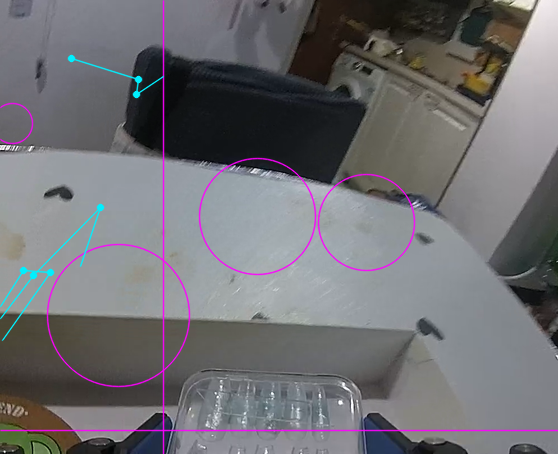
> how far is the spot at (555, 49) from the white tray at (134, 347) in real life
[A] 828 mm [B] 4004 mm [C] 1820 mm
C
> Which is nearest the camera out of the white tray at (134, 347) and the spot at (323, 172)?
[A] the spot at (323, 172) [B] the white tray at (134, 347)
B
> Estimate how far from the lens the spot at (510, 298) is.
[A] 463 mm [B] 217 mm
A
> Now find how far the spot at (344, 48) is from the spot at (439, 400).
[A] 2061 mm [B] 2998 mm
B
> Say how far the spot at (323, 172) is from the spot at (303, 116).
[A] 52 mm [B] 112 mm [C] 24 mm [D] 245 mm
B
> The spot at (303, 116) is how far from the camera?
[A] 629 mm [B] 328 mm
A
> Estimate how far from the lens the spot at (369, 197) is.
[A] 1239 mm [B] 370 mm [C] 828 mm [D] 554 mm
D
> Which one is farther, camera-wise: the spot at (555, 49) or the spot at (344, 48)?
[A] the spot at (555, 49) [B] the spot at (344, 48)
B
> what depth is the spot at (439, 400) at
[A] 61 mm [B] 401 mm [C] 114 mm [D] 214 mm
D
